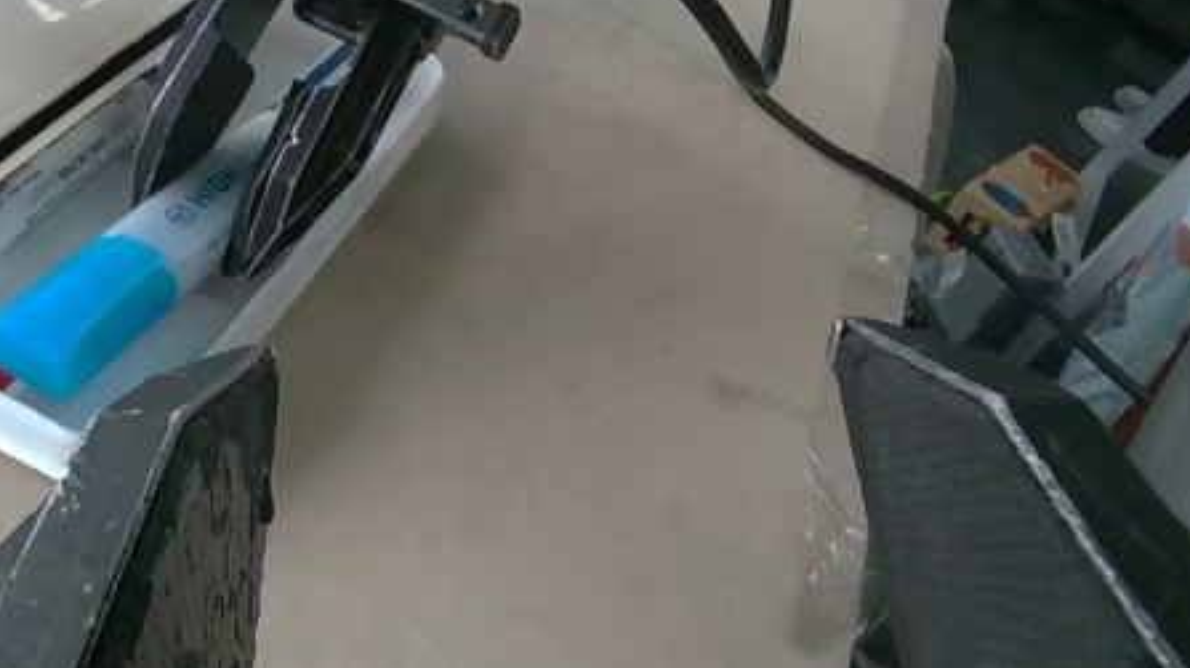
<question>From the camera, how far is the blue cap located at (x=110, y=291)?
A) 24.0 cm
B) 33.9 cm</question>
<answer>A</answer>
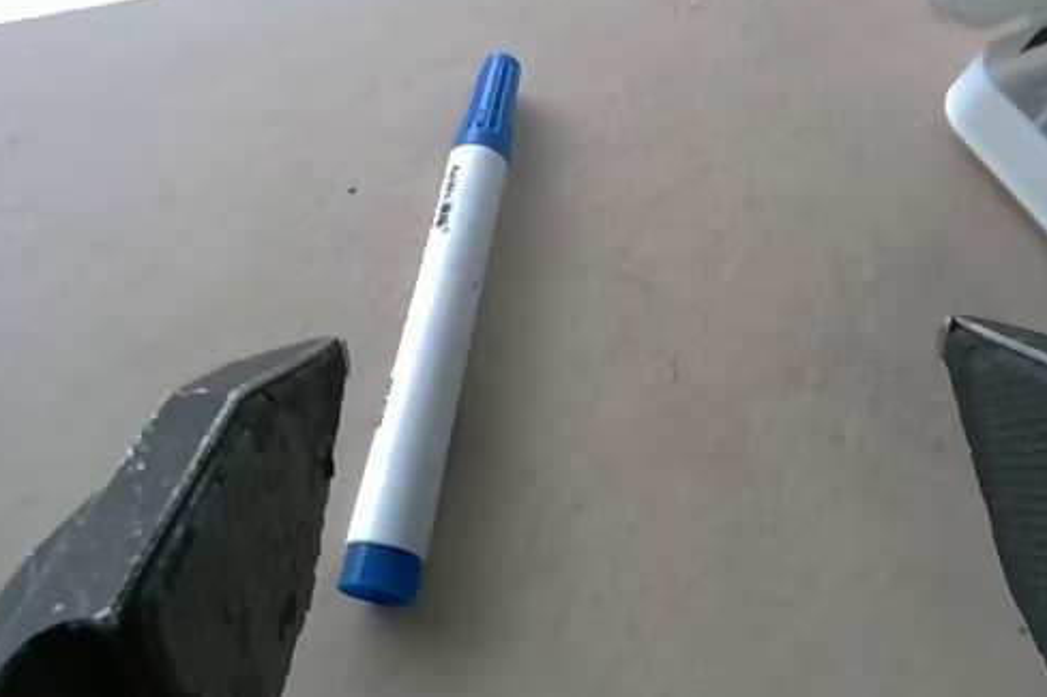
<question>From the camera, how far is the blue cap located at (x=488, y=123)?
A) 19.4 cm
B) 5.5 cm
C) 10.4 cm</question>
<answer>A</answer>
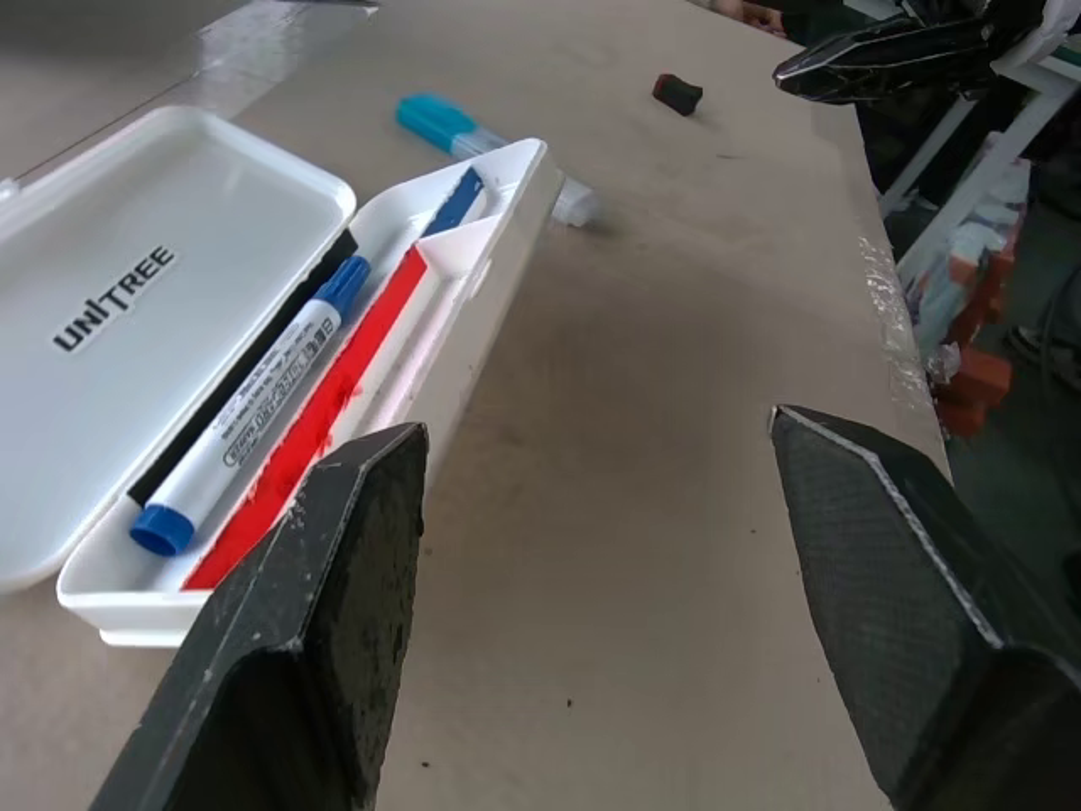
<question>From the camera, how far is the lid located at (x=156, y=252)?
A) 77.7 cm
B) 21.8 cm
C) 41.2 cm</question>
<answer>B</answer>
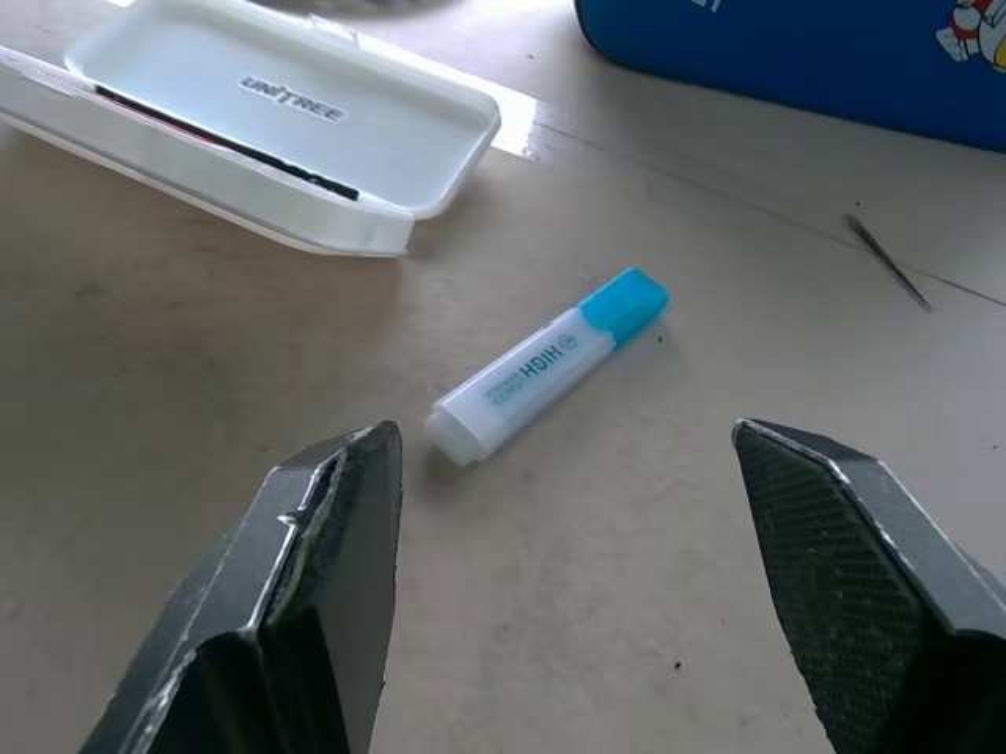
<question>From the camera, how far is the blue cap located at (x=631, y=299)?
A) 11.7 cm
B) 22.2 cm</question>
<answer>B</answer>
